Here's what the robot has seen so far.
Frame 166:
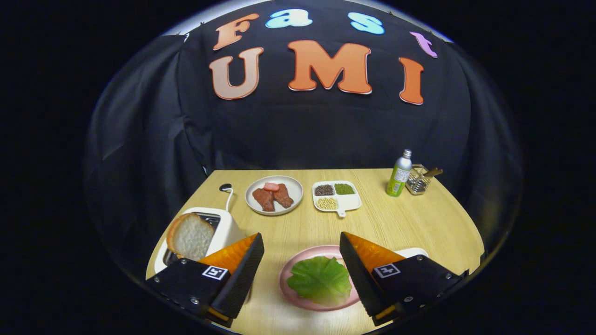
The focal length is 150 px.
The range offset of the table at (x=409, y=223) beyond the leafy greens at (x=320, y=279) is 12 centimetres.
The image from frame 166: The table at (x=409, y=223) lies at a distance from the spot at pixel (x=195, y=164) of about 115 centimetres.
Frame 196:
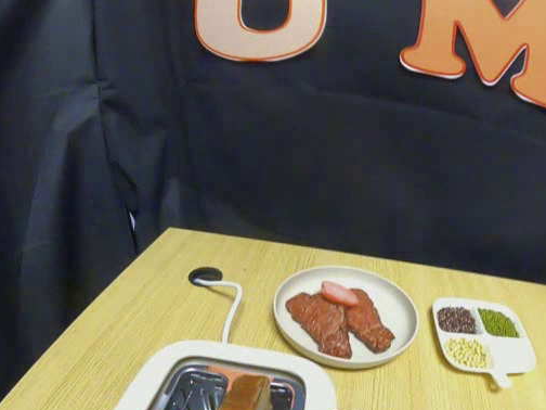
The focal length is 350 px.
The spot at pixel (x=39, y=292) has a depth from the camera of 71 centimetres.
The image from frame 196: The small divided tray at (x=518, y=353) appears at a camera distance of 37 centimetres.
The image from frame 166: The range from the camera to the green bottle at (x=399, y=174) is 44 centimetres.
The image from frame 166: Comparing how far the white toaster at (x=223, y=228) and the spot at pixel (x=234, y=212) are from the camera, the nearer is the white toaster at (x=223, y=228).
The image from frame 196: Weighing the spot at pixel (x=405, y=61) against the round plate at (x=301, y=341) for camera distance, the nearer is the round plate at (x=301, y=341).
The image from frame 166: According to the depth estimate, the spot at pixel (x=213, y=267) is 6 centimetres from the camera.
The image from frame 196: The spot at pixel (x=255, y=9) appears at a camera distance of 61 centimetres.
